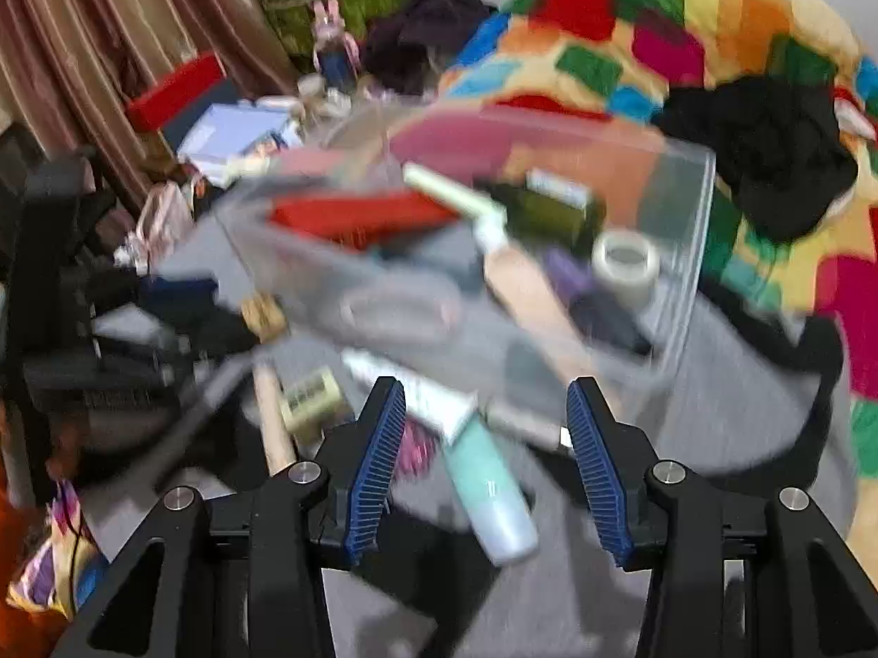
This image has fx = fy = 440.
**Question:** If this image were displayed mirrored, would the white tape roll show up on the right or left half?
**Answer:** Left.

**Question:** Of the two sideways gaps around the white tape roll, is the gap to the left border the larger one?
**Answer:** Yes.

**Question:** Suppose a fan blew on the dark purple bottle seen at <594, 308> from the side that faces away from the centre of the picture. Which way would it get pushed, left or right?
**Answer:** Left.

